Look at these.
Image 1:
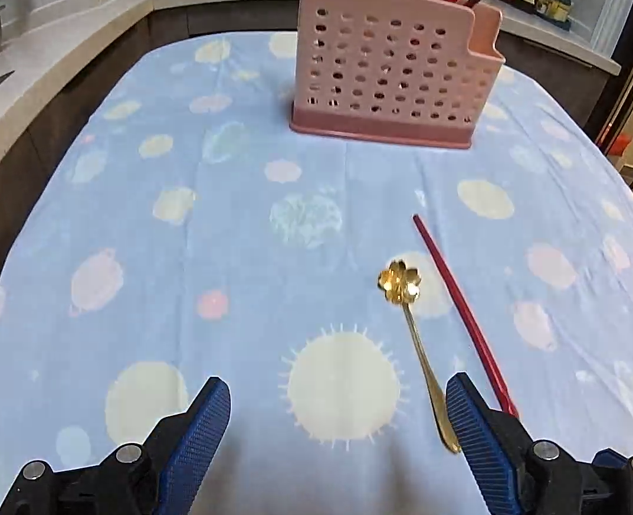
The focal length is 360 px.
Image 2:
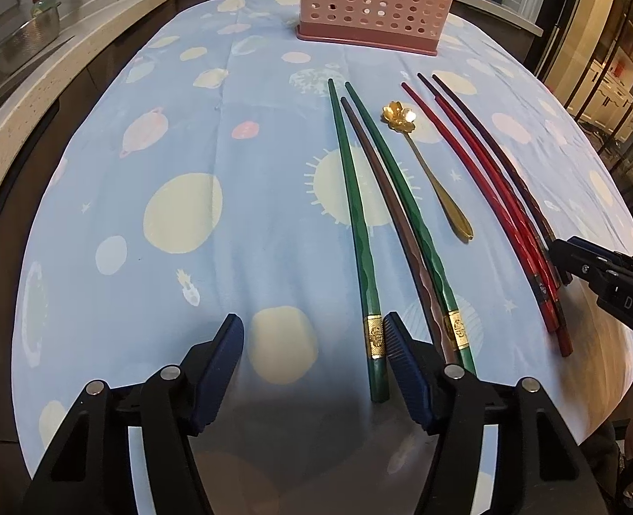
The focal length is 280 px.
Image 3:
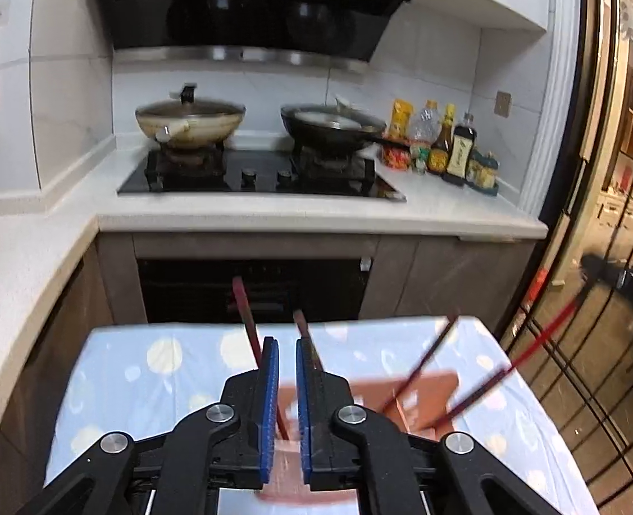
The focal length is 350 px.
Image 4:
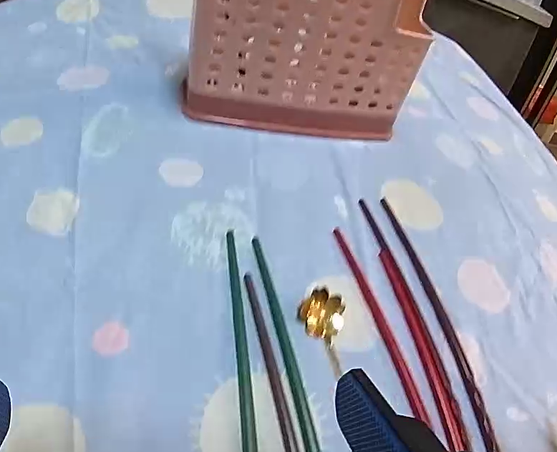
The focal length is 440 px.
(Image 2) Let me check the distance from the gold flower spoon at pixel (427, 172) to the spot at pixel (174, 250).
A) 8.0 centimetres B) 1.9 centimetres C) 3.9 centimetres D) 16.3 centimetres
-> D
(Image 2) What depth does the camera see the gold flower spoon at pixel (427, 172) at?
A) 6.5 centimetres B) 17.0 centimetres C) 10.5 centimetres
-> B
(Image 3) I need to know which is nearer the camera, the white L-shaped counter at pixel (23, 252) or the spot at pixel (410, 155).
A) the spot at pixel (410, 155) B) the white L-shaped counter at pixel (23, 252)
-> B
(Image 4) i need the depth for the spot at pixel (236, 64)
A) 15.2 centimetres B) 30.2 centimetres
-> B
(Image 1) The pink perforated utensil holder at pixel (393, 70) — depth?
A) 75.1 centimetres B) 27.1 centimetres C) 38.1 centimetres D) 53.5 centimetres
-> B
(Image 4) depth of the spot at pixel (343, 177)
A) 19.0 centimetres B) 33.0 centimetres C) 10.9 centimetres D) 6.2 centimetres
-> B
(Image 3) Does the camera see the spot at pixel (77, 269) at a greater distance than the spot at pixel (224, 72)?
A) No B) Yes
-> A
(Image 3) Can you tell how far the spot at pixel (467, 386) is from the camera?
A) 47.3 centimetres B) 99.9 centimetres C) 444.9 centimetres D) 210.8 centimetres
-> A
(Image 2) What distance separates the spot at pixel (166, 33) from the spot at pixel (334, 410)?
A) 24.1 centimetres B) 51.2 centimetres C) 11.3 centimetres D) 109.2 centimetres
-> B
